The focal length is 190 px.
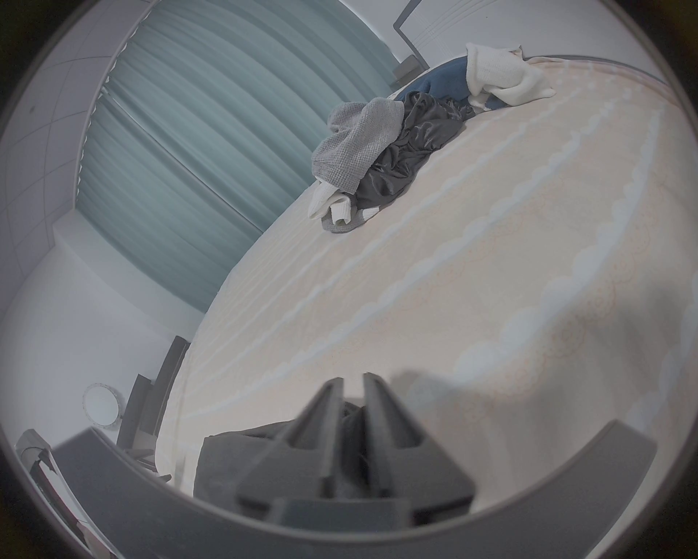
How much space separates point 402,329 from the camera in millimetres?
123

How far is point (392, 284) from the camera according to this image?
154 millimetres

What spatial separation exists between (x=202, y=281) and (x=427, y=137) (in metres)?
2.44

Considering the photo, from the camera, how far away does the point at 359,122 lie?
0.20 meters

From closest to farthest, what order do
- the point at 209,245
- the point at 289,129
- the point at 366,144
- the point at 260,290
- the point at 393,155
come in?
the point at 366,144
the point at 393,155
the point at 260,290
the point at 289,129
the point at 209,245

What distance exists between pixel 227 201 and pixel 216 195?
0.12m

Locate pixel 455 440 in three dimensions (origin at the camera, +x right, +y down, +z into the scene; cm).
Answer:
(5.0, 7.5, 6.4)

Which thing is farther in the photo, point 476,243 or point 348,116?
point 348,116

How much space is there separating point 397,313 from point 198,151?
1.83 metres

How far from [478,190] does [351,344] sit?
0.18 m

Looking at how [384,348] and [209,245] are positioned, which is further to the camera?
[209,245]

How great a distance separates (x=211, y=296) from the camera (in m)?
2.01

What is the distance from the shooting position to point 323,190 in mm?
240

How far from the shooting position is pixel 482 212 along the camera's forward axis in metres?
0.13

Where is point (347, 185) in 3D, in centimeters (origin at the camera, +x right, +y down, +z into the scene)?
(-0.1, -11.4, 21.4)

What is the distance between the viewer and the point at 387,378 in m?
0.11

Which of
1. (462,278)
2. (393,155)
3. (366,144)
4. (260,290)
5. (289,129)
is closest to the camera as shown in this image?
(462,278)

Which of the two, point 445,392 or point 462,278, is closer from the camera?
point 445,392

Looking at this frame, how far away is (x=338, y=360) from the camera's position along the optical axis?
0.14 m

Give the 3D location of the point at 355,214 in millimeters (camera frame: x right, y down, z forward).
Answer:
(9, -90, 253)

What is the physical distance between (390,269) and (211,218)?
1874 mm

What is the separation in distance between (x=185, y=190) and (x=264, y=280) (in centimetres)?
162.3

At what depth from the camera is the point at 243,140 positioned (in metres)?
1.08
